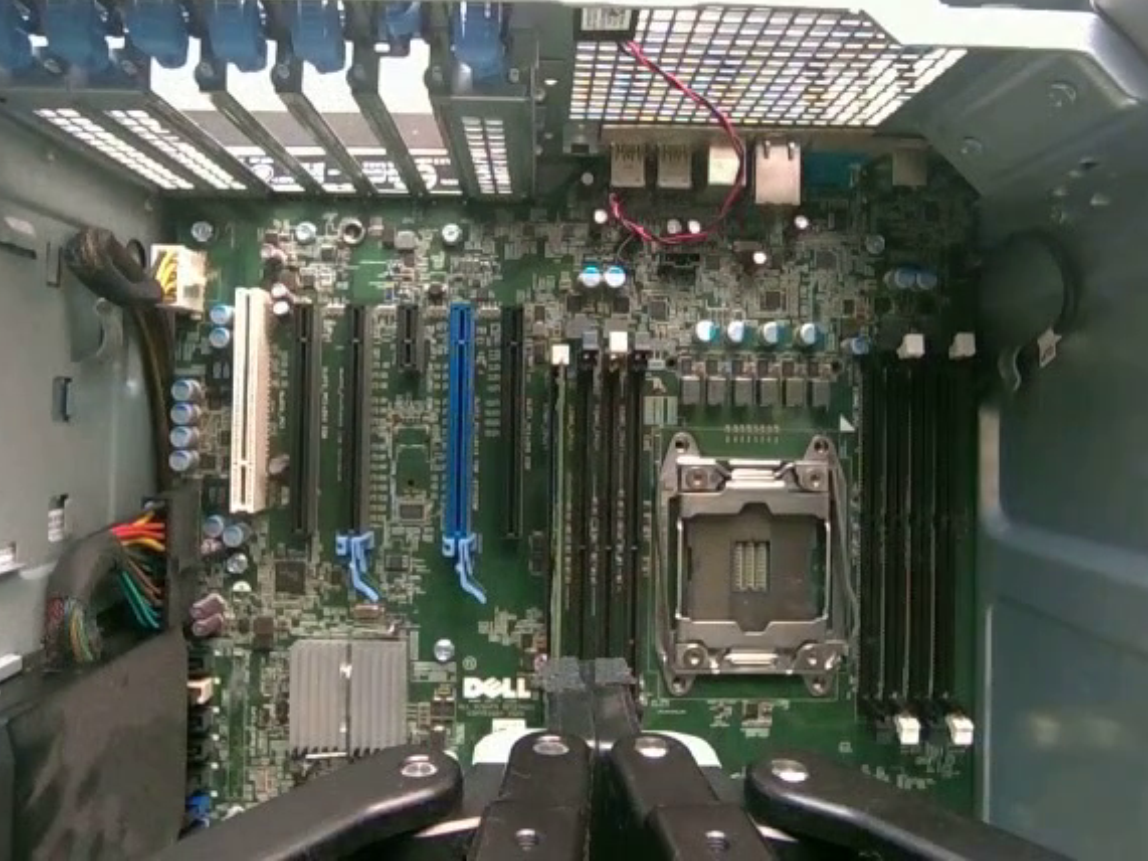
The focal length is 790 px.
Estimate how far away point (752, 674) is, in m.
0.316
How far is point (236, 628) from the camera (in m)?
0.314
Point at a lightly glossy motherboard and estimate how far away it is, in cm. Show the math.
Position in the image: (495, 439)
Edges: (203, 489), (969, 480)
Size in the image = √((969 - 203)² + (489 - 480)²) = 766 px
True size ≈ 30.8 cm
Depth = focal length · true size / size in the image = 790 · 30.8 / 766 = 31.8 cm
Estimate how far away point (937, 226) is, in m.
0.323
